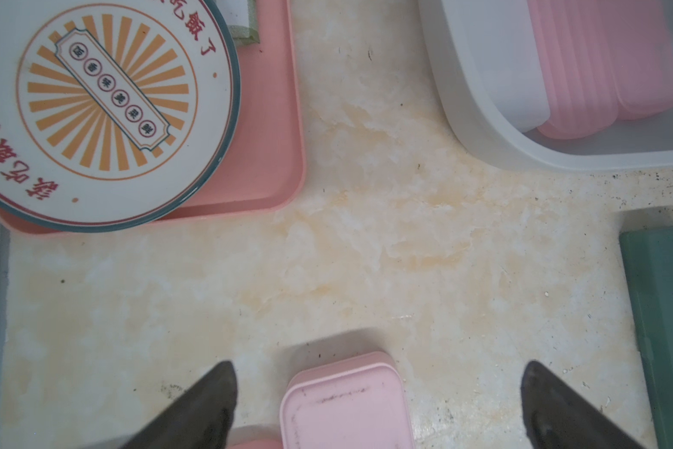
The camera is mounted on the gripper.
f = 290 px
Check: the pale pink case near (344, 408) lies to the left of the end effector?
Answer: Yep
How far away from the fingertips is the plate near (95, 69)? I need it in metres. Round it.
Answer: Approx. 0.28 m
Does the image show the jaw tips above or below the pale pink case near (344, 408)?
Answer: Above
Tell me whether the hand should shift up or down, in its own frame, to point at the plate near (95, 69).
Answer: Up
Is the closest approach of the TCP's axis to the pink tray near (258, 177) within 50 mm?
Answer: Nope
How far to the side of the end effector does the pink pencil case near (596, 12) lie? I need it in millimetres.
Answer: 216 mm right
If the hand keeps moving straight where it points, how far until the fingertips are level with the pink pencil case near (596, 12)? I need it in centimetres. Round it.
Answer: Approx. 26 cm
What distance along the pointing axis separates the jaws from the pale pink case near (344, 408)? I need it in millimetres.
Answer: Approx. 58 mm
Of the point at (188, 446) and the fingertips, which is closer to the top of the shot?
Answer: The fingertips
